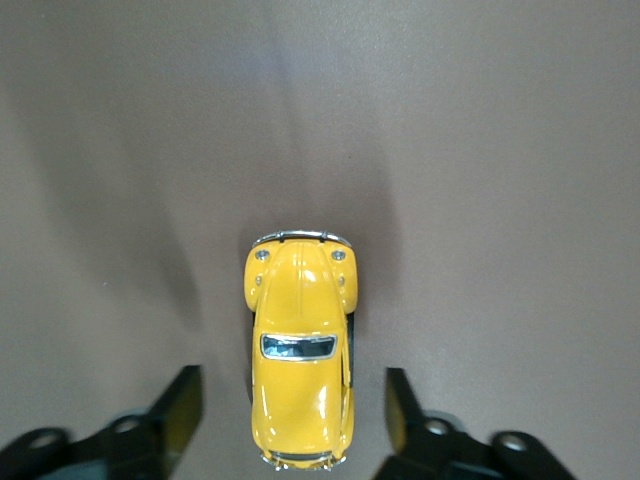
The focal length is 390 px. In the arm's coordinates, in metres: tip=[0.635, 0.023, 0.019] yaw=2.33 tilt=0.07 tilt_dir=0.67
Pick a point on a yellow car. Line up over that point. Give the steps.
Yellow car: at (298, 350)
Going straight down, the gripper lands at: (297, 382)
Offset right in the image ≈ 0.002 m
Offset up in the image ≈ 0.022 m
Image right, in the arm's axes = (cos(yaw), sin(yaw)) = (cos(2.33), sin(2.33)) = (-0.688, 0.725)
Image up, in the arm's axes = (-sin(yaw), cos(yaw)) = (-0.725, -0.688)
Move = offset right × image right + offset up × image up = 0.002 × (-0.688, 0.725) + 0.022 × (-0.725, -0.688) = (-0.017, -0.014) m
New position = tip + move = (0.635, 0.023) + (-0.017, -0.014) = (0.618, 0.009) m
Distance to move = √((-0.017)² + (-0.014)²) = 0.022 m
Lined up to begin with (within 0.02 m)? 0.022 ≥ 0.02, so no
